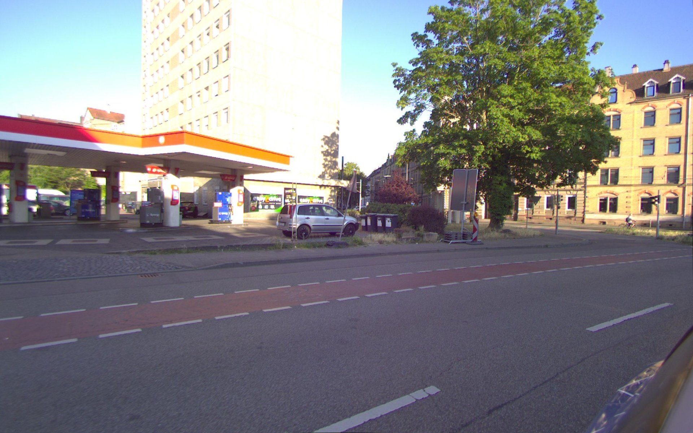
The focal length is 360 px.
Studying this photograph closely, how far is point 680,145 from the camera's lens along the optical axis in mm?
42119

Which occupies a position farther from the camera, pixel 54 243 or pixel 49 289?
pixel 54 243

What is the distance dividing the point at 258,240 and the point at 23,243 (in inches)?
314

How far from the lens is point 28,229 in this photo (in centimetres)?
1691

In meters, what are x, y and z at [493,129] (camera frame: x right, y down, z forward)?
(8.97, -4.69, 21.17)

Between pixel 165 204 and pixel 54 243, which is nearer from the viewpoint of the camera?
pixel 54 243

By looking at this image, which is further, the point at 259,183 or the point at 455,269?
the point at 259,183

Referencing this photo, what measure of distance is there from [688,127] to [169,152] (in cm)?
5463

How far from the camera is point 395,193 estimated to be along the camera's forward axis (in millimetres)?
24737

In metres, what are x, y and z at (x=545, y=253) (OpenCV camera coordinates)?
(7.98, 1.56, 14.04)

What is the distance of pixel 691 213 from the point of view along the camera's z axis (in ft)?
135

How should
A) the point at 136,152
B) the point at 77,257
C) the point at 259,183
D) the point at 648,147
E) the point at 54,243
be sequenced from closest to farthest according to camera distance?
the point at 77,257 → the point at 54,243 → the point at 136,152 → the point at 259,183 → the point at 648,147

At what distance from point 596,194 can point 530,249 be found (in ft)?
132

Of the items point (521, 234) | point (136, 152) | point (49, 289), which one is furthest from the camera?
point (521, 234)

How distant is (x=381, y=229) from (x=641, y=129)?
4394 centimetres

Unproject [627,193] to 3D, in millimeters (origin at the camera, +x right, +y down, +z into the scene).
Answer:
(35893, -2273, 45014)

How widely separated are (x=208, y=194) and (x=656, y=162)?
51767 millimetres

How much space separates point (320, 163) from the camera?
37.8 meters

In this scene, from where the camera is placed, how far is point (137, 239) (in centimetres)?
1451

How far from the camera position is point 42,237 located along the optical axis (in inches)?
560

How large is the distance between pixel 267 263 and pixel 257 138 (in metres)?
23.9

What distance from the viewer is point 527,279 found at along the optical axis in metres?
8.34

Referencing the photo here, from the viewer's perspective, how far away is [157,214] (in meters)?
18.5
